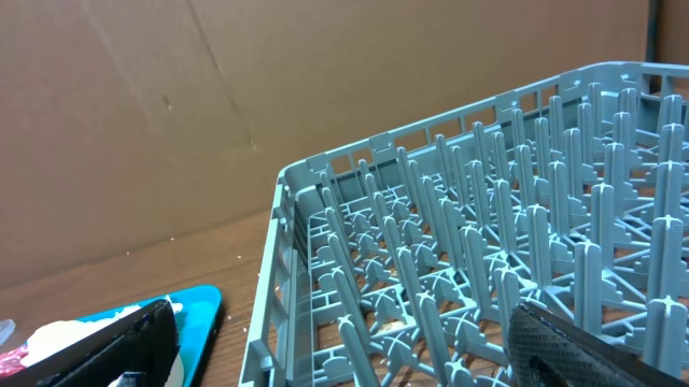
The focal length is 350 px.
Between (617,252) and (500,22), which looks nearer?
(617,252)

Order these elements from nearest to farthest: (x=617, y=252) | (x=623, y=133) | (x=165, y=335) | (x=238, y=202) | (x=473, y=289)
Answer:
(x=165, y=335) → (x=473, y=289) → (x=617, y=252) → (x=623, y=133) → (x=238, y=202)

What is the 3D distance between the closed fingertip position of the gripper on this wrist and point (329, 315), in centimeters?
26.5

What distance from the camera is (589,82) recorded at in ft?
1.560

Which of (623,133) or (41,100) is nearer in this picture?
(623,133)

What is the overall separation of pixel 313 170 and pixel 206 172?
0.747ft

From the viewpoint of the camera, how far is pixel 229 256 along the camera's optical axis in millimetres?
536

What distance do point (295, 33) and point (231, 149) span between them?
21.8 centimetres

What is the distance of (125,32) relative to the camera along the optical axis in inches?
20.25

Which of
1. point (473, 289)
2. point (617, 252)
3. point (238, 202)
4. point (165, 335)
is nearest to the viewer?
point (165, 335)

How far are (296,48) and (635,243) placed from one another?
1.570ft

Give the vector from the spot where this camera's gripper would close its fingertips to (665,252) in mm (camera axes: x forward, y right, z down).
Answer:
(125, 206, 3)

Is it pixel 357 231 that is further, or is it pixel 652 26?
pixel 652 26

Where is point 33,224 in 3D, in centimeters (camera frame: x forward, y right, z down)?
(65.0, -57.8, 6.1)

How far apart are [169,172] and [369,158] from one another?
357 millimetres

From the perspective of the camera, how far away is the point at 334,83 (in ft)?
1.825

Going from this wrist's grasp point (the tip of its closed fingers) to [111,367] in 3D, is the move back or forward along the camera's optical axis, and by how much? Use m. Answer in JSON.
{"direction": "back", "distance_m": 0.025}

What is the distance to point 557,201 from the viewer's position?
33.3cm

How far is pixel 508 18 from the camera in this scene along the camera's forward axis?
523mm

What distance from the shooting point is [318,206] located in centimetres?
51.6

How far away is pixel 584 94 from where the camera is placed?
1.582 feet

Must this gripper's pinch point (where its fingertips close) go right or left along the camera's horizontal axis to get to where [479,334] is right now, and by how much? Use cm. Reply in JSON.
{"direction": "right", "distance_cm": 9.9}

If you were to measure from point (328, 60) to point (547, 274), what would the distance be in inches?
16.53

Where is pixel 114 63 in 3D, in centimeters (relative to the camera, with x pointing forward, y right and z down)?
(53.2, -34.9, -19.7)

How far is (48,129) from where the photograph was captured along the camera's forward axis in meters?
0.573

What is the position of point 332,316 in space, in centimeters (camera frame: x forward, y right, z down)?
(34.5, -0.9, 12.3)

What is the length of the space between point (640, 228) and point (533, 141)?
0.666ft
